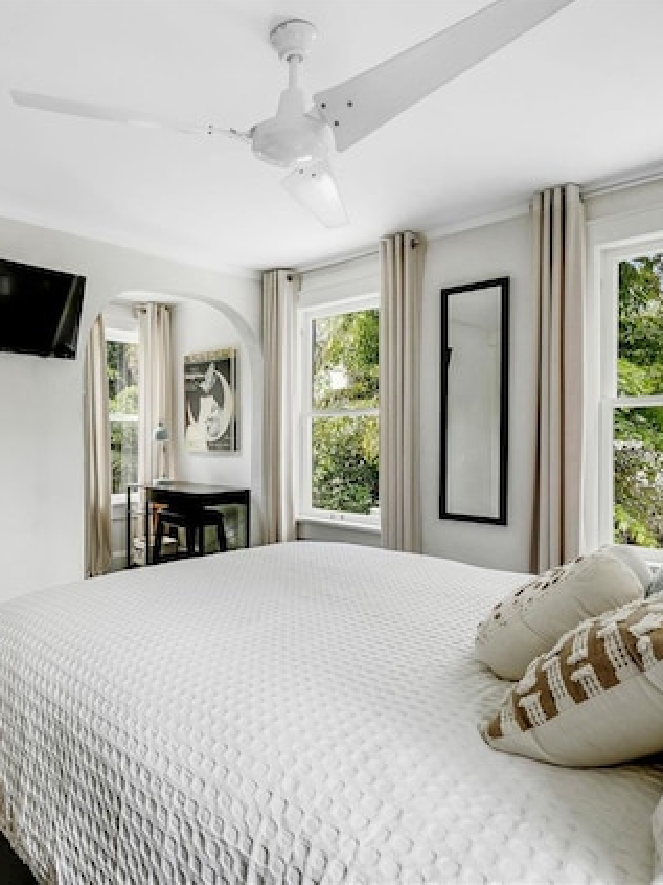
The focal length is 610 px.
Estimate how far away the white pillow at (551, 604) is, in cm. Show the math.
Opposite edges: (476, 662), (636, 554)
Actual size ≈ 38.8 cm
Size in the image = √((636 − 476)² + (662 − 554)²) = 193 px
Distance from the camera = focal length × actual size ÷ size in the image = 610 × 38.8 ÷ 193 = 122.6 cm
